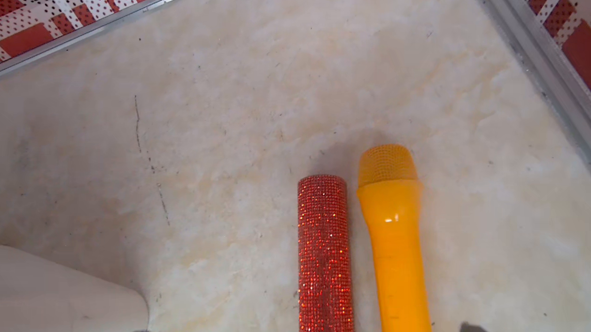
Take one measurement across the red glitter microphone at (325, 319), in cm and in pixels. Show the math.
True size ≈ 3.7 cm
Endpoints: (299, 320), (352, 319)
Apparent size = √((352 − 299)² + (320 − 319)²) = 53 px
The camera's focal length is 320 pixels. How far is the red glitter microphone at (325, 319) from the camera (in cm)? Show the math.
Depth = focal length × true size / apparent size = 320 × 3.7 / 53 = 22.3 cm
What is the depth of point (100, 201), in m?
0.315
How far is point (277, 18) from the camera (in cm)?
34.9
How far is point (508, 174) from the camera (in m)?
0.259
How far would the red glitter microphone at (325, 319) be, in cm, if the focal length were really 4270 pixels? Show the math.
Depth = focal length × true size / apparent size = 4270 × 3.7 / 53 = 298.1 cm
